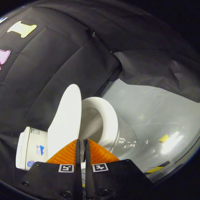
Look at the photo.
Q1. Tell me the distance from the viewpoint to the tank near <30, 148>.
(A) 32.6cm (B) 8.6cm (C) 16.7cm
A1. (A)

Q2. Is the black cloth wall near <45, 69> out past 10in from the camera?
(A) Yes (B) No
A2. (A)

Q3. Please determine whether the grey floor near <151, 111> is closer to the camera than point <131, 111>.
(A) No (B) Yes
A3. (B)

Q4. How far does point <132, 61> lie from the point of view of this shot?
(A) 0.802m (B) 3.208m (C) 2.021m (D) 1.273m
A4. (A)

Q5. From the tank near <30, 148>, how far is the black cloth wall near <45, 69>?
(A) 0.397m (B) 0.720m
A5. (B)

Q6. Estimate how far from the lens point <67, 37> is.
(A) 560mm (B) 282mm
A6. (A)

